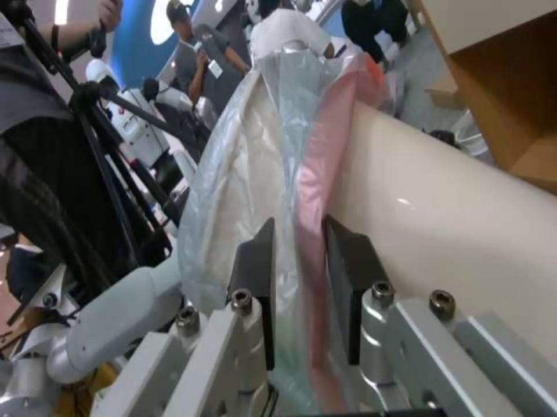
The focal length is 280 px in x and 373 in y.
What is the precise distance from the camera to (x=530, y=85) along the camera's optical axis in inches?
20.74

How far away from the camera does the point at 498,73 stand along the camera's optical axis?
515 millimetres

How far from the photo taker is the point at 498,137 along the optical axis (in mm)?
535

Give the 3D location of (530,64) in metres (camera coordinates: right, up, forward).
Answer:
(0.469, 0.204, 0.521)

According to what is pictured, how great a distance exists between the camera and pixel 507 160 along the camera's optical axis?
54.5 cm

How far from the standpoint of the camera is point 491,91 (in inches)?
20.40

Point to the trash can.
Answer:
(464,231)

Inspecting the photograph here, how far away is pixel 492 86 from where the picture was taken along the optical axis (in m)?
0.52

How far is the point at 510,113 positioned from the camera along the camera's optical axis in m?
0.53

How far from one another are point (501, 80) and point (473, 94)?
56mm

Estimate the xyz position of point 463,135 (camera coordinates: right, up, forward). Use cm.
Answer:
(51.8, 15.9, 78.4)

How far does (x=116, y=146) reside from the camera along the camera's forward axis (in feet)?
2.76
